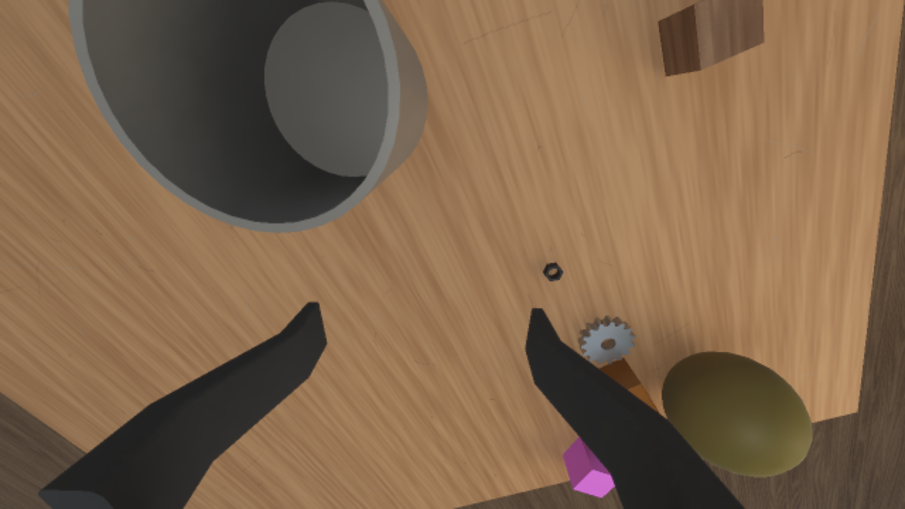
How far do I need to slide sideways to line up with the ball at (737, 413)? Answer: My estimate is 15.9 cm right.
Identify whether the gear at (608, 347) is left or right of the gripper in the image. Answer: I'm going with right.
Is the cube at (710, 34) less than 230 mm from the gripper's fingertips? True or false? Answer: true
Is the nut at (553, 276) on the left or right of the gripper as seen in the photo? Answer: Right, I think.
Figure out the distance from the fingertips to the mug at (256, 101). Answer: Close to 12.7 cm.
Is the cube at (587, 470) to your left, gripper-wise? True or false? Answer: false
